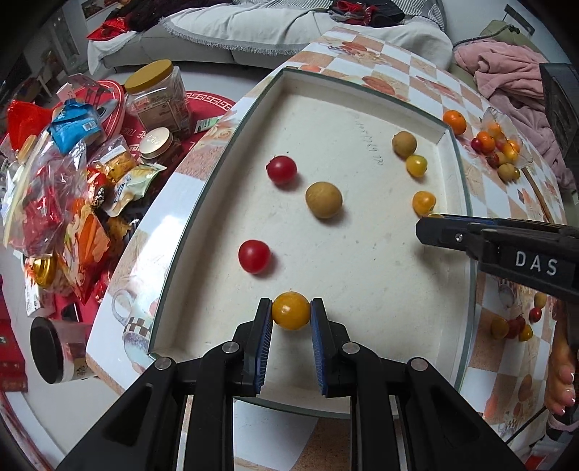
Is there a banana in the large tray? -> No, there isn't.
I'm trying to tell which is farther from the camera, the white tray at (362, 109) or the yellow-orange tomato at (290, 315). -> The white tray.
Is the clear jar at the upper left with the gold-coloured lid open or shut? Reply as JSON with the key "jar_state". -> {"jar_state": "shut"}
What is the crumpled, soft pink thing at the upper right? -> A piece of cloth
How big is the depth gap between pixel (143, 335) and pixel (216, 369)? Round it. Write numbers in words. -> Three inches.
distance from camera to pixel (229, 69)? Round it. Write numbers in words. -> Forty-two inches.
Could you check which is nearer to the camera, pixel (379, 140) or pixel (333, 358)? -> Pixel (333, 358).
